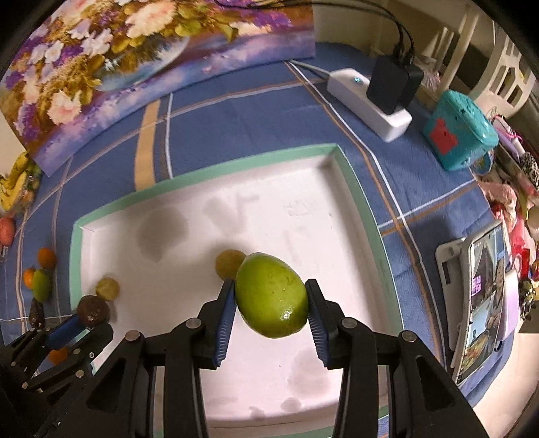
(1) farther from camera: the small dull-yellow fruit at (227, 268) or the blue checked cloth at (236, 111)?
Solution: the blue checked cloth
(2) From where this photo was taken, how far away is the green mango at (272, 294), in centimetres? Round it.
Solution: about 9 cm
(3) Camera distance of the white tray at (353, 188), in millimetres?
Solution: about 154 mm
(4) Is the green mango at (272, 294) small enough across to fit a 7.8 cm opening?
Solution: yes
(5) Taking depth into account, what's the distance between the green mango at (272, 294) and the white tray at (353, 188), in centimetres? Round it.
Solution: about 11 cm
